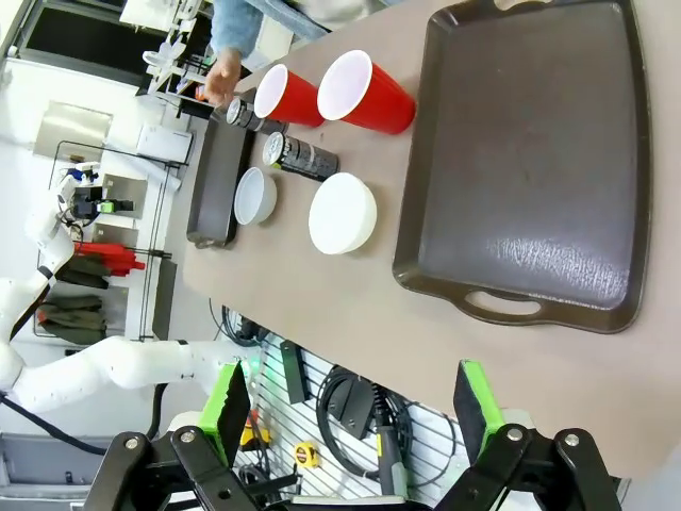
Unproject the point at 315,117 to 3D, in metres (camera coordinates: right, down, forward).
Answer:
(-0.052, -0.250, 0.628)

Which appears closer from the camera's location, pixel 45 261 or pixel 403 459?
pixel 403 459

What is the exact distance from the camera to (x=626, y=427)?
0.264 metres

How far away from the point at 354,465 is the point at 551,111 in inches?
27.29

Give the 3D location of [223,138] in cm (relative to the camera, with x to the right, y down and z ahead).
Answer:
(-32.5, -33.2, 95.9)

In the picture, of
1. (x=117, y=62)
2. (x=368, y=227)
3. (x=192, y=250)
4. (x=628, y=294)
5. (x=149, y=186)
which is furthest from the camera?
(x=149, y=186)

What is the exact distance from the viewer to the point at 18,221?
111.57 inches

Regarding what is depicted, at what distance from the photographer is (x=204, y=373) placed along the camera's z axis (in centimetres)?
93.4

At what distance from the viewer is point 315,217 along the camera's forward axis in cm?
54.8

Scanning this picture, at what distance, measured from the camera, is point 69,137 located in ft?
9.894

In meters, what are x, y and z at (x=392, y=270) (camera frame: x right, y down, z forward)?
(0.055, 0.009, 0.458)

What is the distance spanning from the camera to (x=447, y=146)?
44.8cm

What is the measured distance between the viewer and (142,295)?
4.148 m

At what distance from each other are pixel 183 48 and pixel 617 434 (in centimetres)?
312.1

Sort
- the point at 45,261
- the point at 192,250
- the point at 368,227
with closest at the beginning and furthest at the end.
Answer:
the point at 368,227 < the point at 45,261 < the point at 192,250

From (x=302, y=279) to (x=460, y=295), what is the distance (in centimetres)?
30.7

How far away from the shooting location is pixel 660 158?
26.3cm

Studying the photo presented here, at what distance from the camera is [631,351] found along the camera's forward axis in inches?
10.80

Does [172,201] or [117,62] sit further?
[172,201]

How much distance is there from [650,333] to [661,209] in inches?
4.41

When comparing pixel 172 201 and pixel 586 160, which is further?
pixel 172 201

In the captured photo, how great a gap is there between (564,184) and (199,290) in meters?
0.901

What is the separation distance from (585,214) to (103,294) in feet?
15.273
